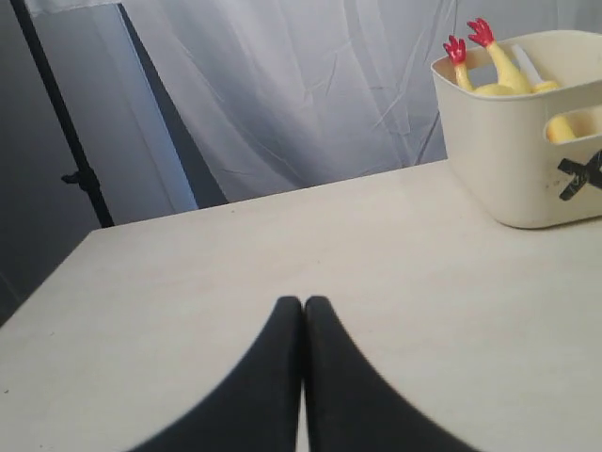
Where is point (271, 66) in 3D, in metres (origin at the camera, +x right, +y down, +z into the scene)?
(-0.052, -0.247, 0.827)

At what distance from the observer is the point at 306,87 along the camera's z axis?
32.92 inches

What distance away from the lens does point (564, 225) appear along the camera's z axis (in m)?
0.488

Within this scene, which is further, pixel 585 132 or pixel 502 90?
pixel 585 132

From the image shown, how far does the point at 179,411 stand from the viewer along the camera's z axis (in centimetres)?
39.0

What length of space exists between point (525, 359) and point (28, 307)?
58.2cm

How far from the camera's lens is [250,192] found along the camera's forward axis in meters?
1.038

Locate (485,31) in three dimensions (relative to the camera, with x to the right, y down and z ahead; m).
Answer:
(0.231, -0.217, 0.585)

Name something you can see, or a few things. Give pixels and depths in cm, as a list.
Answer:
- black stand pole (66, 132): 79.3 cm

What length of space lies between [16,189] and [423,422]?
1.172 m

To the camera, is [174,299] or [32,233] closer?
[174,299]

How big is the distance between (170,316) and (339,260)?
196 mm

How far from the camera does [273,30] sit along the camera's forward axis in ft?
2.582

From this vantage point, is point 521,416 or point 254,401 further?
point 521,416

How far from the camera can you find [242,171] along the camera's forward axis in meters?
1.003

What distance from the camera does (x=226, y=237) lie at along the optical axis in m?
0.646

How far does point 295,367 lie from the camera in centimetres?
8.7

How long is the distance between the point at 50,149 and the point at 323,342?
1021mm
